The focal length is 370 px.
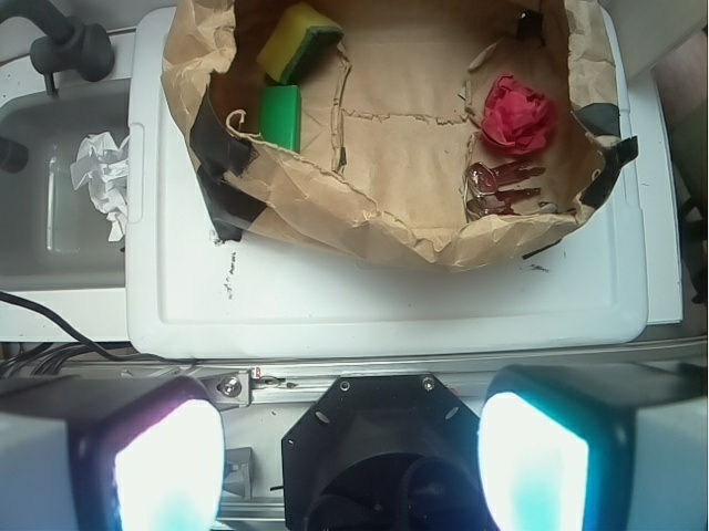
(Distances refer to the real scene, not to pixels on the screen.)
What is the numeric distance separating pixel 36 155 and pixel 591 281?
504 mm

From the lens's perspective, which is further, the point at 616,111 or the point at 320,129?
the point at 320,129

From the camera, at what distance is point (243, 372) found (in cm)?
27.2

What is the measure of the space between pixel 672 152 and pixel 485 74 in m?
0.17

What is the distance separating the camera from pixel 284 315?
27.7cm

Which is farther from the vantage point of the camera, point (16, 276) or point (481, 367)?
point (16, 276)

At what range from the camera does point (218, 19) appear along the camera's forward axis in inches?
7.10

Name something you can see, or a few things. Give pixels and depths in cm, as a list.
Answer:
- red ball (517, 116): 23.7 cm
- white board (377, 304): 27.5 cm
- keys (510, 193): 27.1 cm
- crumpled white paper (101, 170): 31.2 cm

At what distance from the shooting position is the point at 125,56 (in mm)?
307

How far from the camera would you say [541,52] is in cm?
26.4

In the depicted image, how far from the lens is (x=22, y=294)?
30.3cm

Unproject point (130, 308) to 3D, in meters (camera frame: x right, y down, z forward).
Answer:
(-0.162, 0.029, 0.281)

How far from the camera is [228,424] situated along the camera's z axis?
0.936 feet

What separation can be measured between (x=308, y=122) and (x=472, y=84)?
0.13m

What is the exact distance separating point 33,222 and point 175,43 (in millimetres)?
259

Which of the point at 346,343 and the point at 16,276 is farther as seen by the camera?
the point at 16,276

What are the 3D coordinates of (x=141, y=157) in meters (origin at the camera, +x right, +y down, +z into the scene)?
(-0.158, -0.091, 0.287)

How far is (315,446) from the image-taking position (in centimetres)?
24.9
